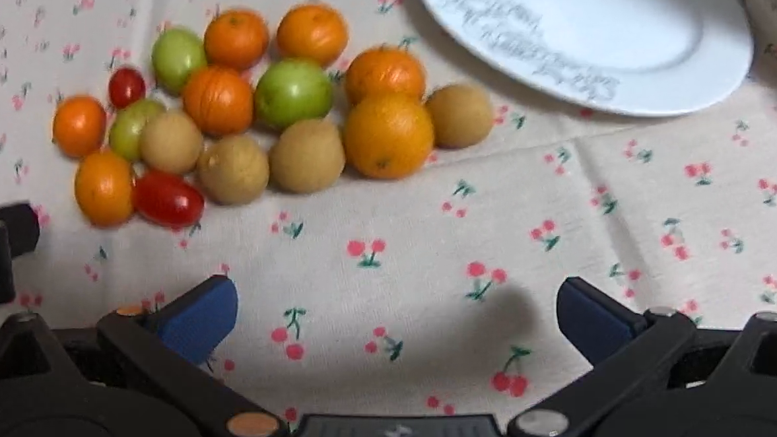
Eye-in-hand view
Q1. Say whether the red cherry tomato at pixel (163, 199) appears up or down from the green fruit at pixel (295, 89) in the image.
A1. Down.

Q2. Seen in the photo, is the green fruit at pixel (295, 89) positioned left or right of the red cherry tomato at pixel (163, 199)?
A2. Right.

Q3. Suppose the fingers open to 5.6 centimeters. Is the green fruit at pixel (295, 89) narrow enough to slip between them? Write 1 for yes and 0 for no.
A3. 1

